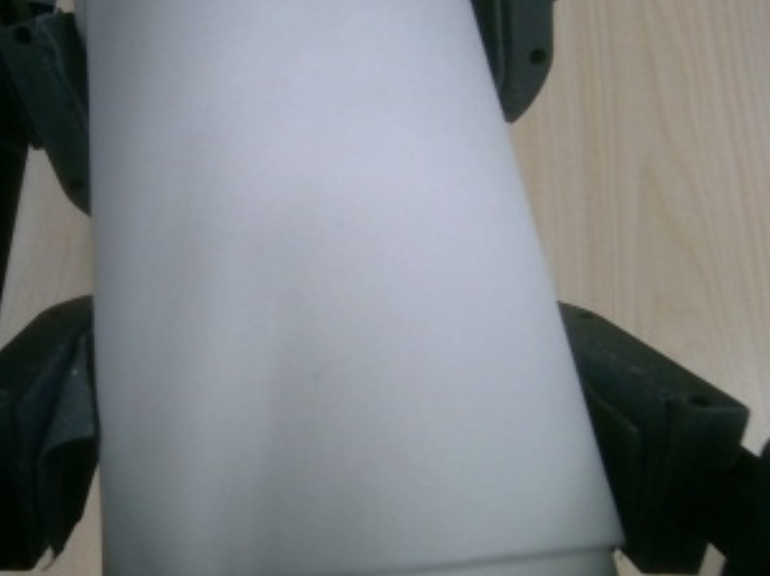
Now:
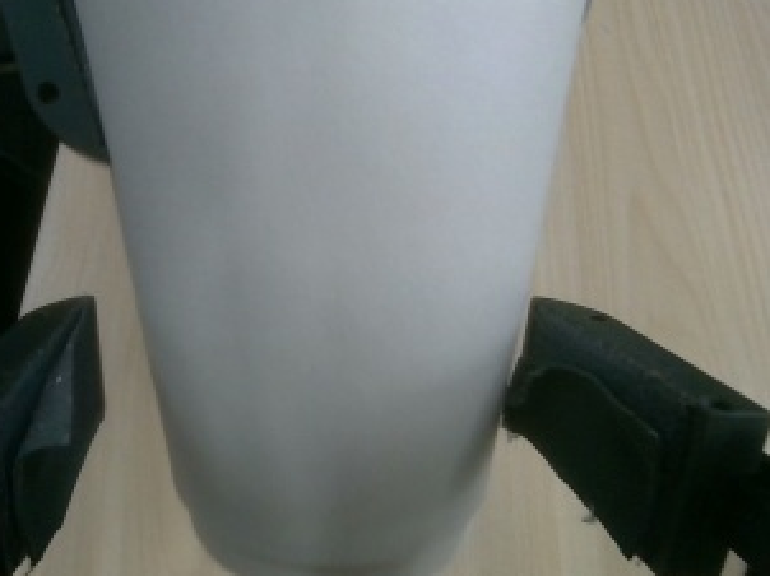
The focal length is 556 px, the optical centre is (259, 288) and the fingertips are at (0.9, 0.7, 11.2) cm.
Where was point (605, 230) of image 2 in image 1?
[614, 204]
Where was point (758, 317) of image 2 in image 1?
[764, 292]
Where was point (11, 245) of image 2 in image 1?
out of view
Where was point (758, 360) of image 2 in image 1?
[761, 337]
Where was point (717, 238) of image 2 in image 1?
[728, 210]
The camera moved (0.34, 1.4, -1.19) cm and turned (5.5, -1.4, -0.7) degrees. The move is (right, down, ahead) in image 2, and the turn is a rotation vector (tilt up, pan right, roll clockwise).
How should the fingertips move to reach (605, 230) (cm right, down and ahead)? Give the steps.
Match in image 1: (614, 204)
Lens distortion: small
Corrected for the turn = (614, 204) rotated by (-5.5, 1.4, 0.7) degrees = (631, 262)
Shift in y = 262 - 230 = 32 px
Pixels from centre = 262 - 288 = -26 px
Depth = (focal length * move down - pixels from centre * move ahead) / shift = (556 * 1.4 - (-26) * (-1.19)) / 32 = (778.4 - 30.94) / 32 = 747.46 / 32 = 23.4 cm
Right of the camera = (x - centre x) * depth / focal length = (605 - 259) * 23.4 / 556 = 14.6 cm
Down from the camera = (y - centre y) * depth / focal length = (230 - 288) * 23.4 / 556 = -2.4 cm
Offset = (right, down, depth) - fingertips = (14.6, -2.4, 23.4) - (0.9, 0.7, 11.2) = (13.7, -3.1, 12.2) cm
Between the fingers? no
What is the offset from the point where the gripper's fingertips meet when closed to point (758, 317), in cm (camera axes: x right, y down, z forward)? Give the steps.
Match in image 1: (764, 292)
Lens distortion: small
Corrected for the turn = (764, 292) rotated by (-5.5, 1.4, 0.7) degrees = (792, 353)
Shift in y = 353 - 317 = 36 px
Pixels from centre = 353 - 288 = 65 px
Depth = (focal length * move down - pixels from centre * move ahead) / shift = (556 * 1.4 - 65 * (-1.19)) / 36 = (778.4 - (-77.35)) / 36 = 855.75 / 36 = 23.8 cm
Right of the camera ≈ 21.6 cm
Down from the camera ≈ 1.3 cm
Offset = (right, down, depth) - fingertips = (21.6, 1.3, 23.8) - (0.9, 0.7, 11.2) = (20.7, 0.6, 12.6) cm
Between the fingers? no
